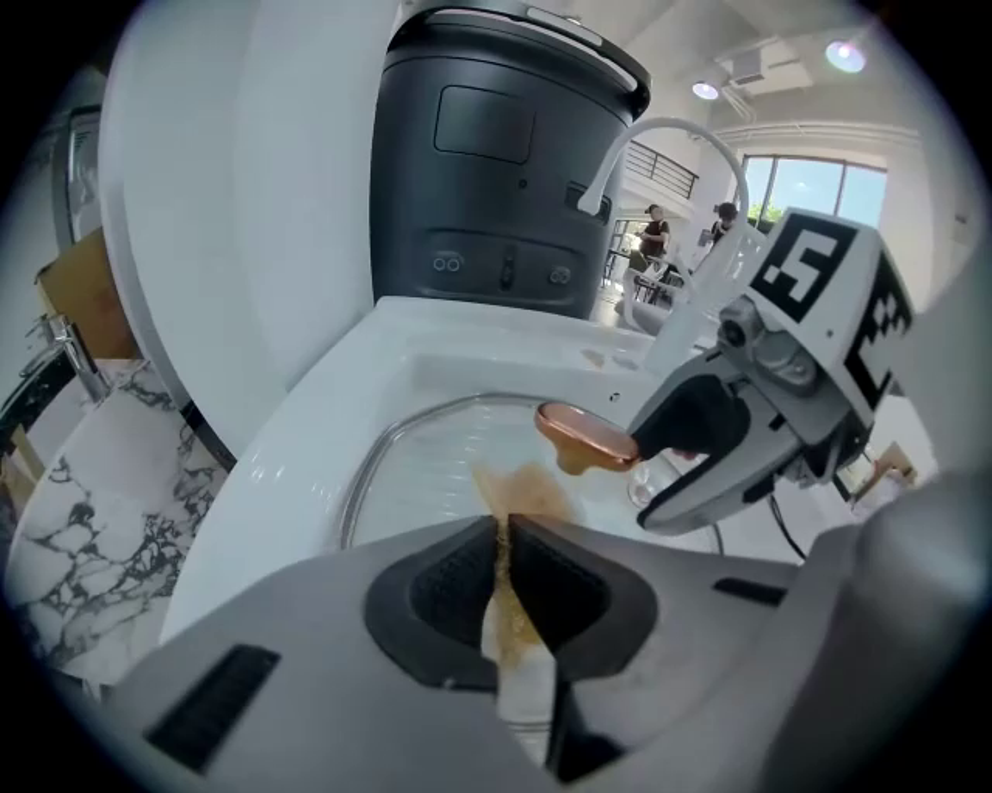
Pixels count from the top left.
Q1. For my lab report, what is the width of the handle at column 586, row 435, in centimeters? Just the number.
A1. 4.3

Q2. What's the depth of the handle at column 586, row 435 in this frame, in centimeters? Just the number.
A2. 13.5

